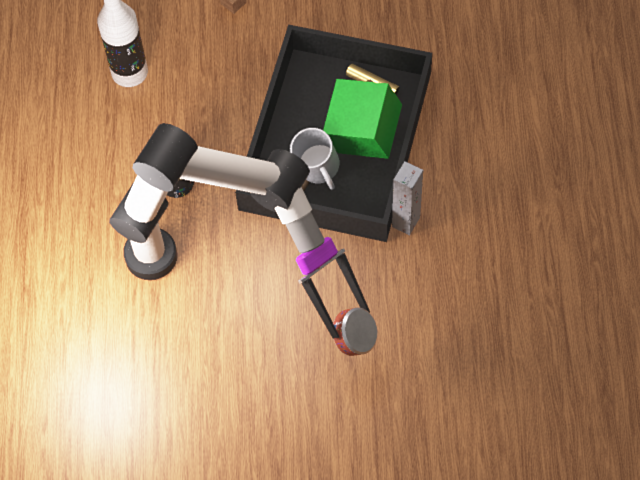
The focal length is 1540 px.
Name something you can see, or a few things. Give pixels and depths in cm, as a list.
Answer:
- can (355, 331): 276.2 cm
- box (363, 118): 295.2 cm

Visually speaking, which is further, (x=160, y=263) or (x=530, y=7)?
(x=530, y=7)

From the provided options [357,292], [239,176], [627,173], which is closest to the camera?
[239,176]

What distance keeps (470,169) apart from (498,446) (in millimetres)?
578

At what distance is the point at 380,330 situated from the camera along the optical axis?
2.908 meters

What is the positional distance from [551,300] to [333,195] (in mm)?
473

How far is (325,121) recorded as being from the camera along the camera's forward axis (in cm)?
311.5

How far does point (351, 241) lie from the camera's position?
9.824ft

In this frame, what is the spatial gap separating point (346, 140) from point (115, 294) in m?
0.533

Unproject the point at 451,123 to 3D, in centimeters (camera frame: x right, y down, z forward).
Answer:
(26.5, -23.5, 310.9)

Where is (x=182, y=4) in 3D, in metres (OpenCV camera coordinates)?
(-0.291, -0.498, 3.258)

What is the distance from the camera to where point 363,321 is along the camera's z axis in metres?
2.778

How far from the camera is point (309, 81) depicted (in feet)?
10.364

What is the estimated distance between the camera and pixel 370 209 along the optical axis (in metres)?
3.022

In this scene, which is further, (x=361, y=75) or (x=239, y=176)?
(x=361, y=75)

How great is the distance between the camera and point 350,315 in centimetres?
276.0

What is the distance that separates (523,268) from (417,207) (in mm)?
236

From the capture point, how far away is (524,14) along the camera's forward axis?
3.224 metres
